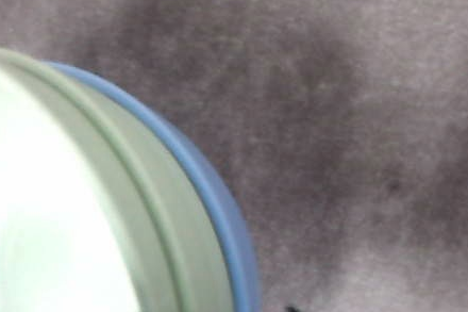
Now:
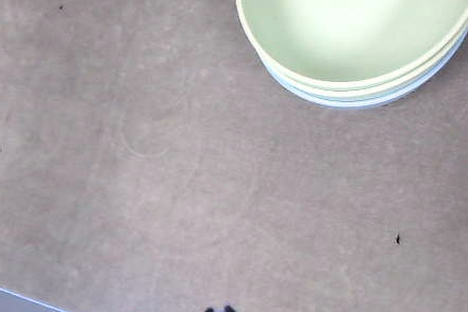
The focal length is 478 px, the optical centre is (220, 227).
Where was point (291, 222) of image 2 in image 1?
out of view
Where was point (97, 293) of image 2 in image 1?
out of view
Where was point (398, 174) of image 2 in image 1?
out of view
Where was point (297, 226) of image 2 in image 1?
out of view
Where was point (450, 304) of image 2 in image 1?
out of view
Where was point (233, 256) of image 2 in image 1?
out of view
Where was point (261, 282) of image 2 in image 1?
out of view
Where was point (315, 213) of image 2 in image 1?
out of view
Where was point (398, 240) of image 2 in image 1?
out of view
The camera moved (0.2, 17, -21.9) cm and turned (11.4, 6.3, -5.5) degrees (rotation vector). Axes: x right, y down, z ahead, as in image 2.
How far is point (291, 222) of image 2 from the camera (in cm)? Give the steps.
Match in image 1: out of view, so can't triangulate
Estimated depth ≈ 35.6 cm
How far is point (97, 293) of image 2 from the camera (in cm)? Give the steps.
Match in image 1: out of view, so can't triangulate
Estimated depth ≈ 39.9 cm
